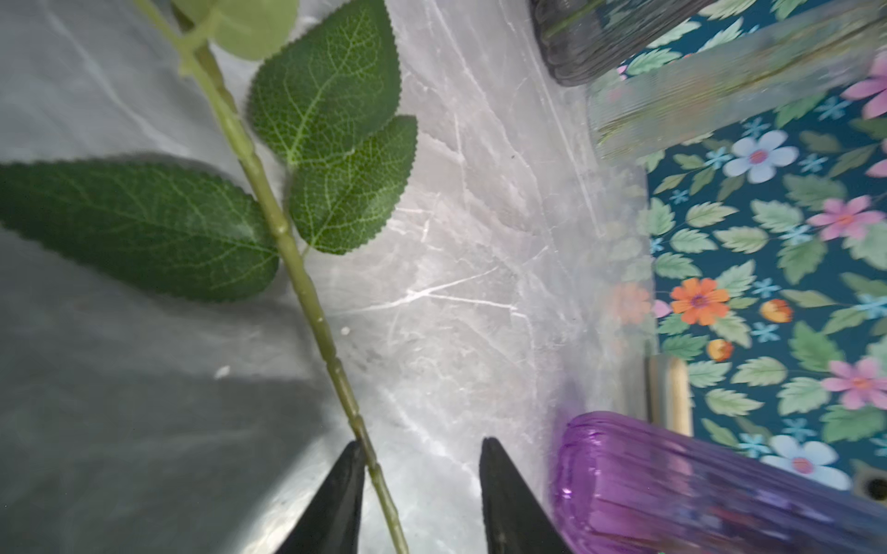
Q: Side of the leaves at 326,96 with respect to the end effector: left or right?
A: left
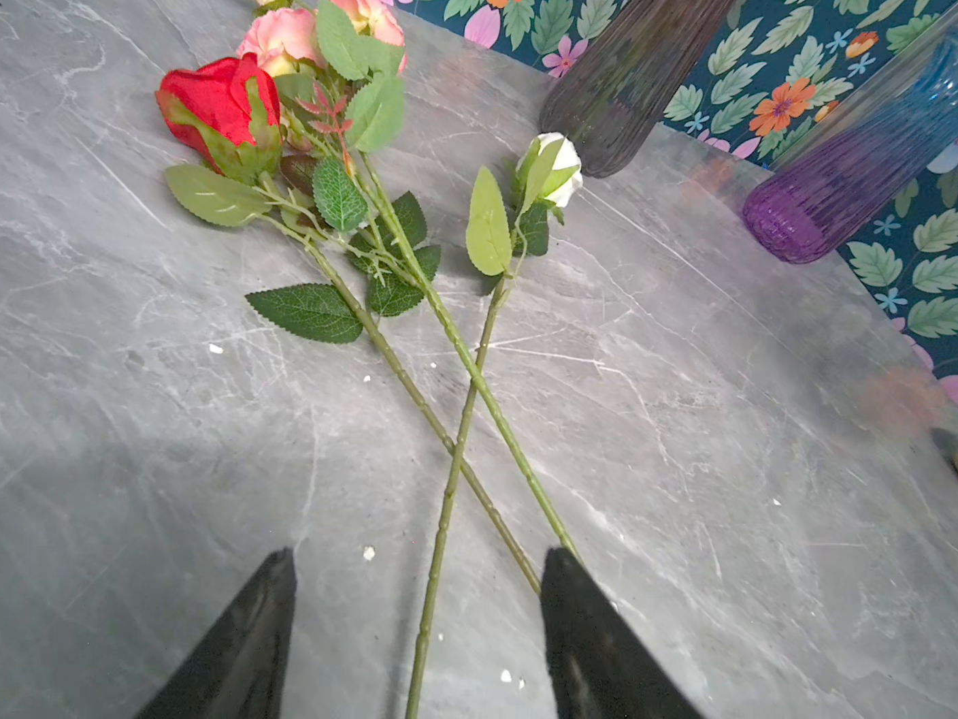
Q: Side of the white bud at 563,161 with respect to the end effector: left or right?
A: right
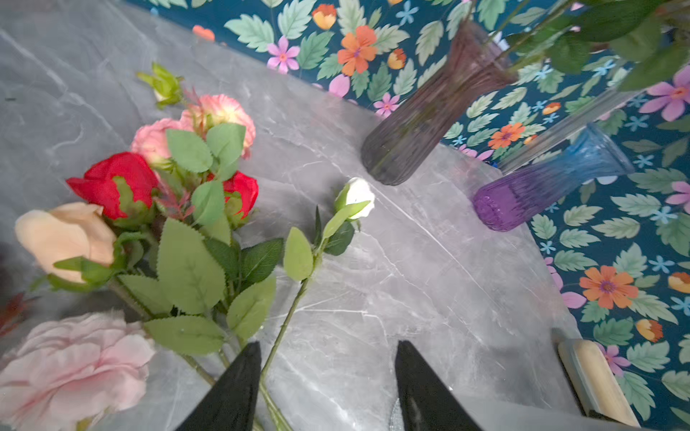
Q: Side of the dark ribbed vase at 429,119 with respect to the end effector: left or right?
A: right
